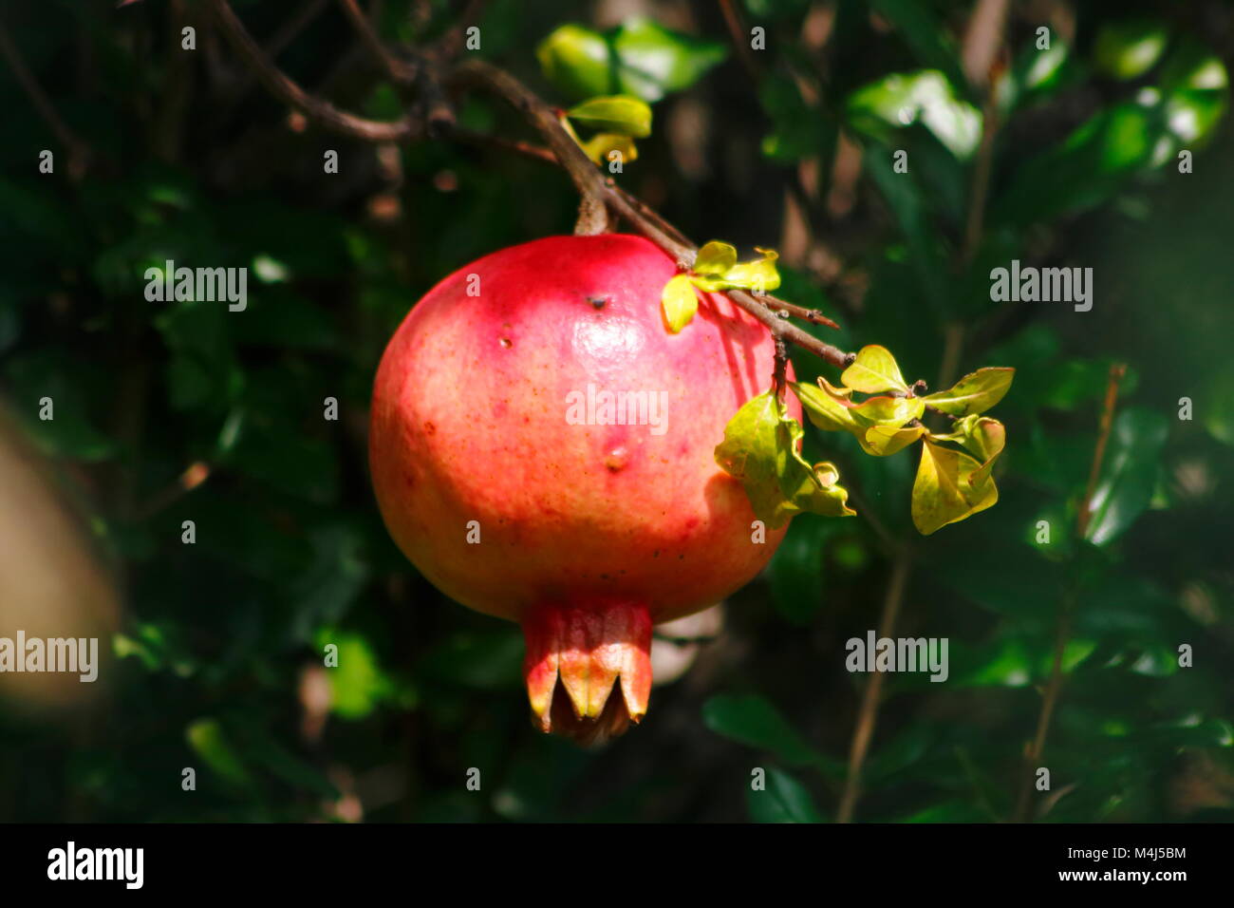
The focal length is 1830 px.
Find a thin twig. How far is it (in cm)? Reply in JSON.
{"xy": [1068, 608], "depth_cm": 48.7}
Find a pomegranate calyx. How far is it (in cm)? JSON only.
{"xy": [588, 666], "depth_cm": 38.2}
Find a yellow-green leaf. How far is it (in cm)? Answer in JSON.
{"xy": [776, 464], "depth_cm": 35.7}
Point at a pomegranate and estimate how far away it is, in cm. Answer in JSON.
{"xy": [569, 460], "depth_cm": 36.0}
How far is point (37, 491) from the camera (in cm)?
51.8
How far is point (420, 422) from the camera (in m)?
0.38
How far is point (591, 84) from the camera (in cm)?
50.3
